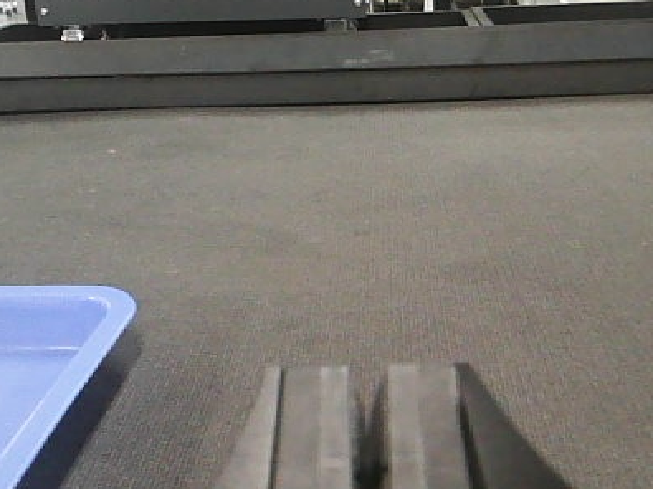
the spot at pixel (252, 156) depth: 79.0 cm
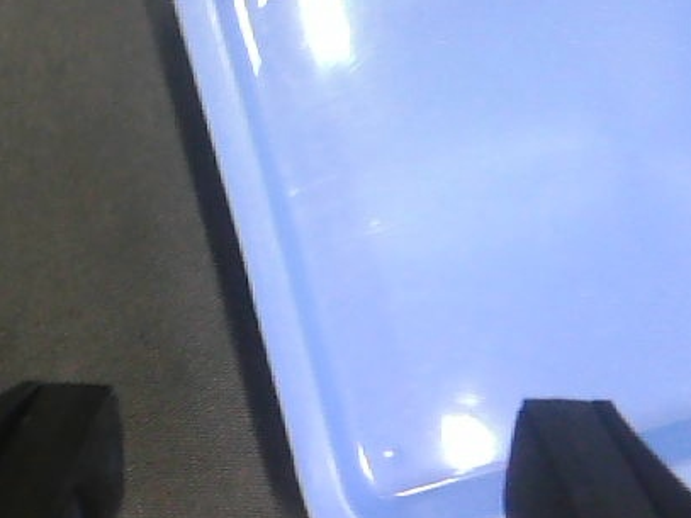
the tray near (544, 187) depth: 34.6 cm
